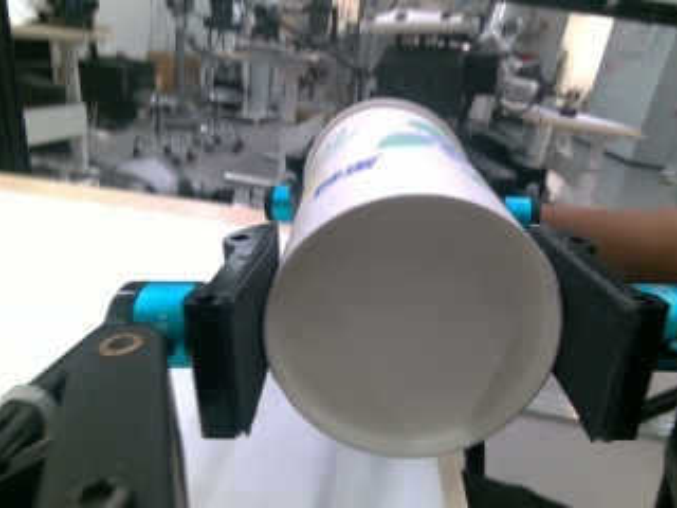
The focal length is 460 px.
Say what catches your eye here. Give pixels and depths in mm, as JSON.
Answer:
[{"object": "paper cup", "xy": [411, 286], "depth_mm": 84}]

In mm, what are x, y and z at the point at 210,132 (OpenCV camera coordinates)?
(-1099, -1052, 4025)

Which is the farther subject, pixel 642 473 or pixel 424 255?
pixel 642 473

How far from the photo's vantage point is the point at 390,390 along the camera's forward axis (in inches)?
3.48

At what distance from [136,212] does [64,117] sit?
219.7cm

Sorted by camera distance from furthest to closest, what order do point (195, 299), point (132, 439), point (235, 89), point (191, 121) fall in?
point (235, 89) → point (191, 121) → point (195, 299) → point (132, 439)

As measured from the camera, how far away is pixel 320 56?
61.28 inches

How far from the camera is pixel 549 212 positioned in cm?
30.5

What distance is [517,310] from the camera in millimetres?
84

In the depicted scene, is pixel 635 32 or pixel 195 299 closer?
pixel 195 299

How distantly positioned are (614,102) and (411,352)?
18.347ft

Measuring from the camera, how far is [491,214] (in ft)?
0.261

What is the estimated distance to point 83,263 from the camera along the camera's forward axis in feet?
1.283

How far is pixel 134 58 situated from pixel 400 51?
15.510 feet

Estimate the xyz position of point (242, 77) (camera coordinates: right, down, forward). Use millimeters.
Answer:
(-963, -1782, 4673)

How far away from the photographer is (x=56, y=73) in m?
2.524

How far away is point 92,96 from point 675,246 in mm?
4147

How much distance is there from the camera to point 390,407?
89mm
